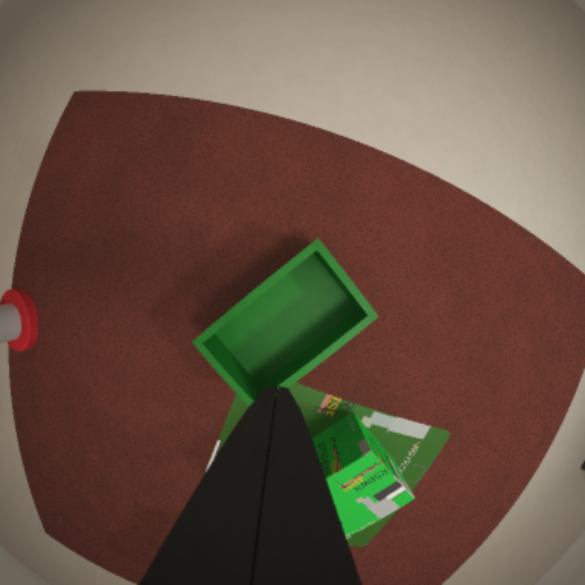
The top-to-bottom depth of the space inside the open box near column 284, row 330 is 4.3 cm.
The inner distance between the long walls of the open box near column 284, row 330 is 7.2 cm.
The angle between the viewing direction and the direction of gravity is 5 degrees.
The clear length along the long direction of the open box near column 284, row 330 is 12.9 cm.
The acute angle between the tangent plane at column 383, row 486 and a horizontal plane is 0 degrees.
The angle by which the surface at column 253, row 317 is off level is 0 degrees.
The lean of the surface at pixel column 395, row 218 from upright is 90 degrees.
